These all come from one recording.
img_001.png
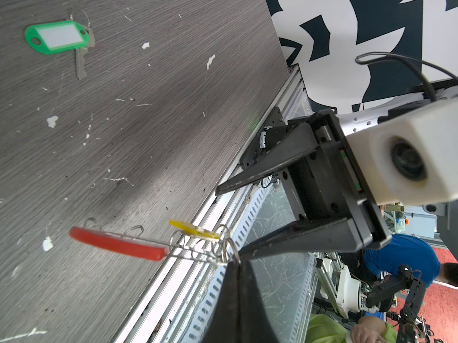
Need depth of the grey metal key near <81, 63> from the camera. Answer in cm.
19.9
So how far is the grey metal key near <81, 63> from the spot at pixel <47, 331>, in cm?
23.8
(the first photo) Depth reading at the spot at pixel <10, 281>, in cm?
17.0
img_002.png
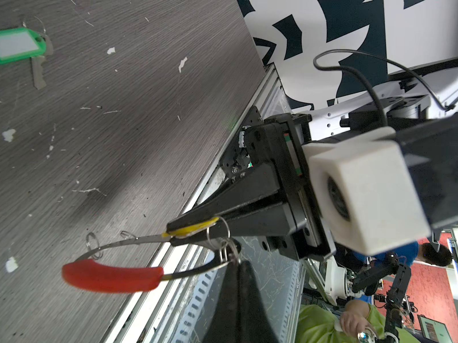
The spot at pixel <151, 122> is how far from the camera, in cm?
27.9
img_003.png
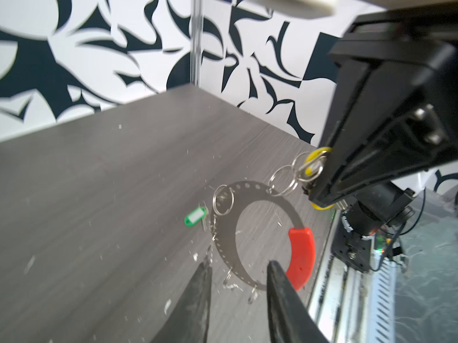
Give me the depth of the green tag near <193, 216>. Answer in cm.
39.3
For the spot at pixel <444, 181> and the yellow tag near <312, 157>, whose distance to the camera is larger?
spot at pixel <444, 181>
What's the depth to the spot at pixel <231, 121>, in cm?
67.8
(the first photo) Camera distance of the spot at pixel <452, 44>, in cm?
39.1
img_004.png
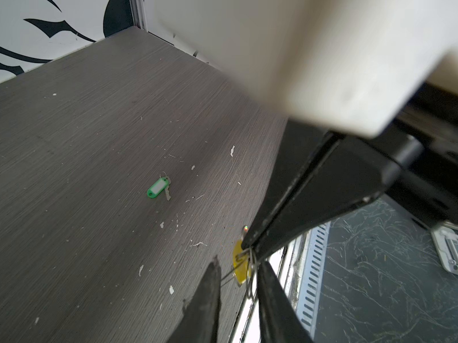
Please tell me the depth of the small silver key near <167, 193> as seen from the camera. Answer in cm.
40.9
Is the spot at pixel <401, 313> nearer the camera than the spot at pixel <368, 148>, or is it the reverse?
spot at pixel <368, 148>
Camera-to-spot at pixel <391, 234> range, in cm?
45.0
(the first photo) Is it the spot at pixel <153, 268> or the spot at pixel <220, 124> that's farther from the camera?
spot at pixel <220, 124>
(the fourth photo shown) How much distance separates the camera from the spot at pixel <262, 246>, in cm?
9.8
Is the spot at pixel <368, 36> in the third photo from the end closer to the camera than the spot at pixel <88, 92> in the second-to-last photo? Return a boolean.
True
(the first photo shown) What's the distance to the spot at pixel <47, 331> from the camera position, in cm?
18.7
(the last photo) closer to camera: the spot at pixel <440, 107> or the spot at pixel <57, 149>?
spot at pixel <440, 107>
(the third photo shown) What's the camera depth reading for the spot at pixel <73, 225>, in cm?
35.5
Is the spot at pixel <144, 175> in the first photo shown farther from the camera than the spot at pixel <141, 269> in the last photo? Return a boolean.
False
